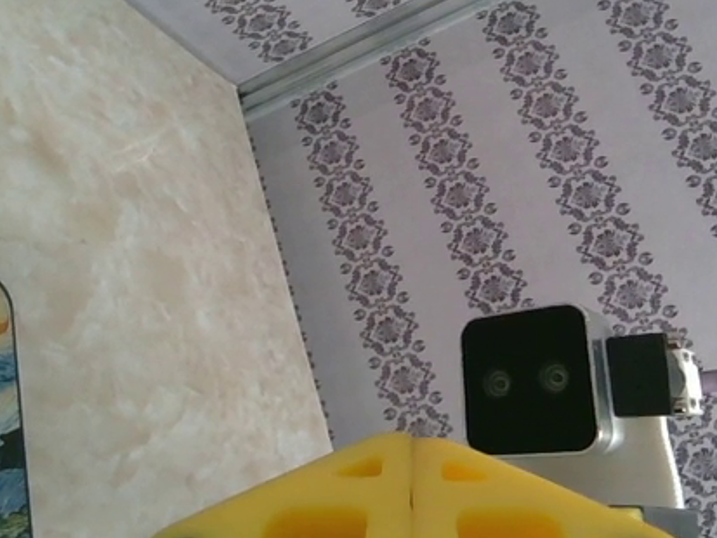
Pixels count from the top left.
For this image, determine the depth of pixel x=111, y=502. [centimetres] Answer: Approximately 41 cm.
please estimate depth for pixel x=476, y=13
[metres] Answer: About 0.83 m from the camera.
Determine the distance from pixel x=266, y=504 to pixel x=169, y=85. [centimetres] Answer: It comes to 66 cm.
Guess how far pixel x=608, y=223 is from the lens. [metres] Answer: I'd estimate 0.73 m.
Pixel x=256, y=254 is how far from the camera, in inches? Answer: It's roughly 28 in from the lens.
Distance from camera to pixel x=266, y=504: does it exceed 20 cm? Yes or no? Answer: No
